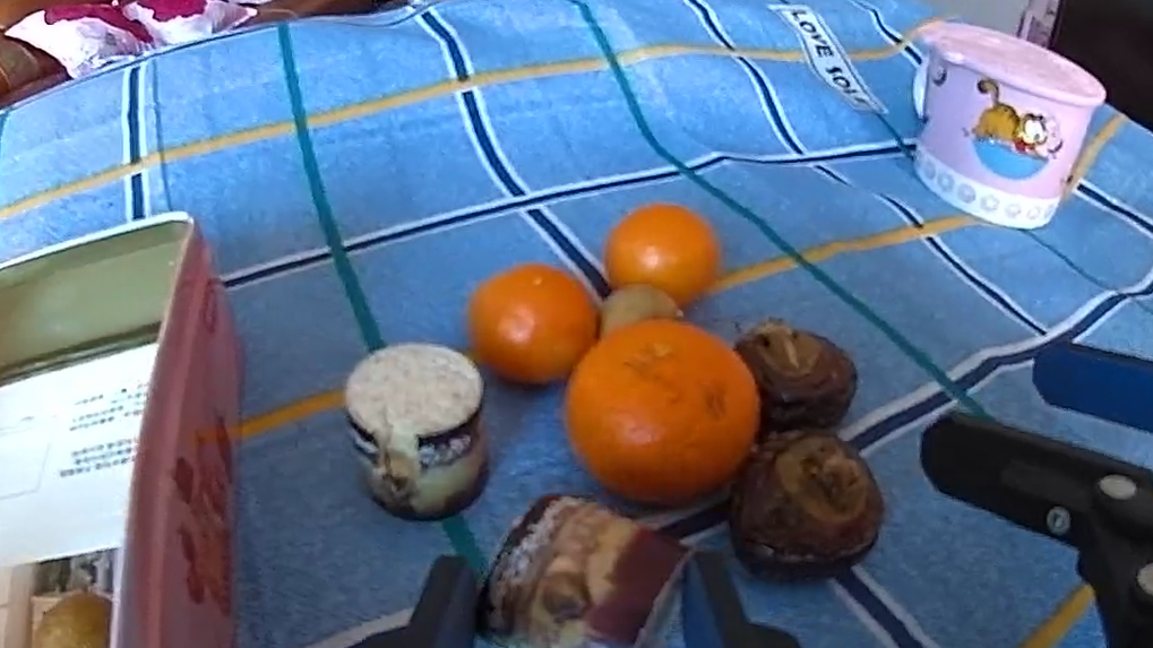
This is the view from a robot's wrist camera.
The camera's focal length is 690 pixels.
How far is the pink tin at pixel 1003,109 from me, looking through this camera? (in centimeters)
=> 25.9 centimeters
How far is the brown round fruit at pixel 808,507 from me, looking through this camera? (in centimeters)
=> 14.6 centimeters
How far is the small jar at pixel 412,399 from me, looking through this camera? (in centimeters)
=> 15.5 centimeters
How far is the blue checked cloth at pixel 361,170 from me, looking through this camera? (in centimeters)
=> 27.4 centimeters
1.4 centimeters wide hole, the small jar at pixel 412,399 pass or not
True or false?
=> false
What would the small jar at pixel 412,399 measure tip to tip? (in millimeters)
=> 42 millimeters
